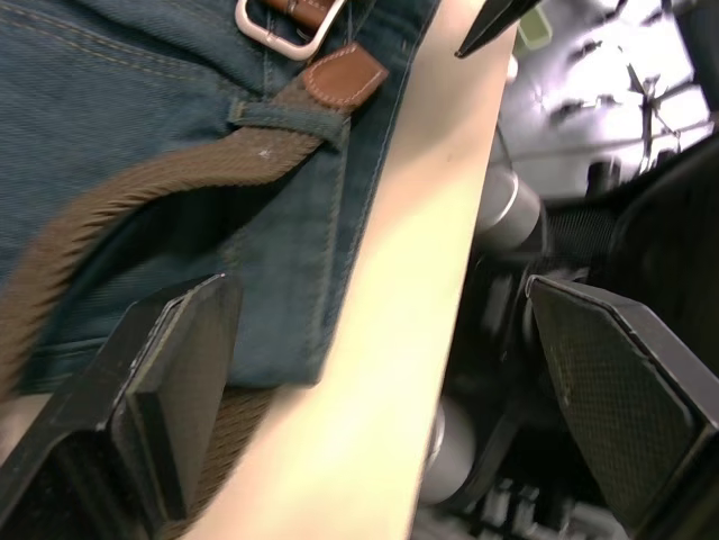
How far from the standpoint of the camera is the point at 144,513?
0.06m

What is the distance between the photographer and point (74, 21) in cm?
16.5

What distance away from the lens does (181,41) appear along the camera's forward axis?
0.18 meters

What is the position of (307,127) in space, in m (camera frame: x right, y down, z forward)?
(-0.020, -0.057, 0.181)

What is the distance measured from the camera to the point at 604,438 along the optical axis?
0.239 feet

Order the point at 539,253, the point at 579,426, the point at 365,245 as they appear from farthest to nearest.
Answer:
1. the point at 539,253
2. the point at 365,245
3. the point at 579,426

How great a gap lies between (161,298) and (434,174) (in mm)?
209

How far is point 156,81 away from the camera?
6.98 inches

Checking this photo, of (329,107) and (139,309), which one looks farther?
(329,107)

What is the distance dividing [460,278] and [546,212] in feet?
0.97

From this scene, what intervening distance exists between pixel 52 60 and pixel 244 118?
0.07 metres

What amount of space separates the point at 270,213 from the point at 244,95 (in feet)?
0.18

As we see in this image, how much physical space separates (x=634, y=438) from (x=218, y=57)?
0.634 ft

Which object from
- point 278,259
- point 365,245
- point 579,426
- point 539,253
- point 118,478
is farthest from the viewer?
point 539,253

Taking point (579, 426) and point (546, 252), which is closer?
point (579, 426)

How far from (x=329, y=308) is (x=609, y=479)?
0.383 feet

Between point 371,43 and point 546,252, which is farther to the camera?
point 546,252

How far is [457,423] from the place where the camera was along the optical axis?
0.36m

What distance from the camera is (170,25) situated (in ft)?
0.58

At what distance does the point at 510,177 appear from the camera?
44.3 cm

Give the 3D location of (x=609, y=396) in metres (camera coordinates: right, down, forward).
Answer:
(0.041, 0.021, 0.071)

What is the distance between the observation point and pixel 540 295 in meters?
0.10

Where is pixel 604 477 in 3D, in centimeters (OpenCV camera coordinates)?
(4.1, 3.5, 7.3)
